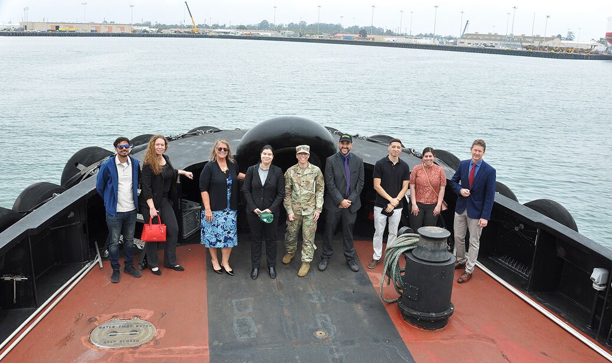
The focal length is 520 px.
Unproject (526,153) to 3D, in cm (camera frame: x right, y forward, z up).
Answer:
(1182, 2790, 152)

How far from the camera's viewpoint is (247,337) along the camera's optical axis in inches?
203

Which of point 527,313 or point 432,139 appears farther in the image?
point 432,139

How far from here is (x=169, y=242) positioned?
652 centimetres

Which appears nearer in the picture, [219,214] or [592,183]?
[219,214]

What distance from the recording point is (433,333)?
531cm

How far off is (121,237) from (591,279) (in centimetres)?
568

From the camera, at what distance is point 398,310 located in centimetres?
578

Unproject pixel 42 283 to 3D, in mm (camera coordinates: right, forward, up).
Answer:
(-3042, 6069, -1179)

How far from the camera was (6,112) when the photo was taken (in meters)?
33.6

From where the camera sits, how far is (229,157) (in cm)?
624

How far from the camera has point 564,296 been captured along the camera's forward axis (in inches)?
236

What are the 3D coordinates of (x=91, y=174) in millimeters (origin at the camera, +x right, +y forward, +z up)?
(-3713, 9089, 122)

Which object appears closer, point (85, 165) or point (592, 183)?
point (85, 165)

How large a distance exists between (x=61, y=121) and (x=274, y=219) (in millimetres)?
29707

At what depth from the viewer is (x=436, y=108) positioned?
42.2 metres

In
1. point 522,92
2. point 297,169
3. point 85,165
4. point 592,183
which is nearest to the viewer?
point 297,169

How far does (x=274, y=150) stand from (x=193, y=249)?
5.89ft

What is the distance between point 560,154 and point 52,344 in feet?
92.2

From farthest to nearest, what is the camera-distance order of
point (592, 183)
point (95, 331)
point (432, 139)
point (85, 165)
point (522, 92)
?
point (522, 92) → point (432, 139) → point (592, 183) → point (85, 165) → point (95, 331)

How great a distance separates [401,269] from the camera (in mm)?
6080

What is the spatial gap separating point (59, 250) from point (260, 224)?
8.42 ft

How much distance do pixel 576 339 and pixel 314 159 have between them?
3803mm
